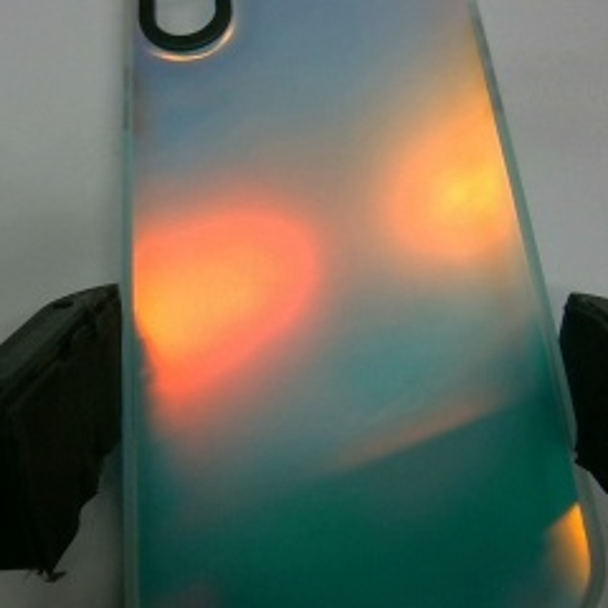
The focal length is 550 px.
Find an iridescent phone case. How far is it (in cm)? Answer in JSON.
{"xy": [350, 477], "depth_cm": 8.4}
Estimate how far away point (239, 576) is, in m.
0.081
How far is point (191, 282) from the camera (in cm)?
9.3
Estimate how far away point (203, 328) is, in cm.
9.1
